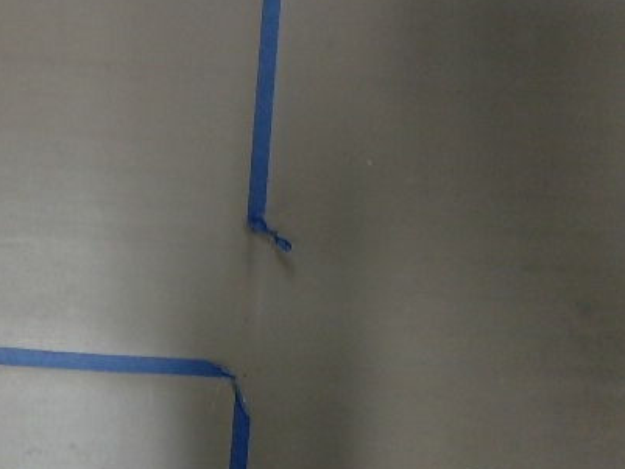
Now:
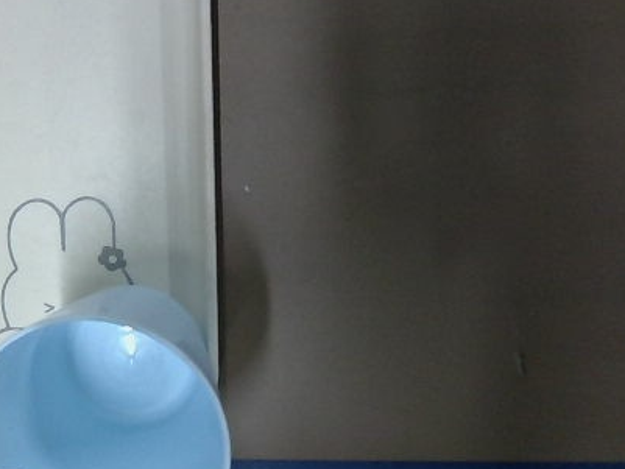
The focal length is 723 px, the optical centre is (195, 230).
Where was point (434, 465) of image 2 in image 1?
out of view
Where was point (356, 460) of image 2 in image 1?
out of view
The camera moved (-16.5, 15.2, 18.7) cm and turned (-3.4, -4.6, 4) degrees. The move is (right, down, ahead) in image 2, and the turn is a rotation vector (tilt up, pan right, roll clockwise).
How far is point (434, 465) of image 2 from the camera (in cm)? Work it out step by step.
Match in image 1: out of view, so can't triangulate
Estimated depth ~ 28.3 cm
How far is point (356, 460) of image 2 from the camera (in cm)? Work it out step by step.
Match in image 1: out of view, so can't triangulate
Estimated depth ~ 28.5 cm
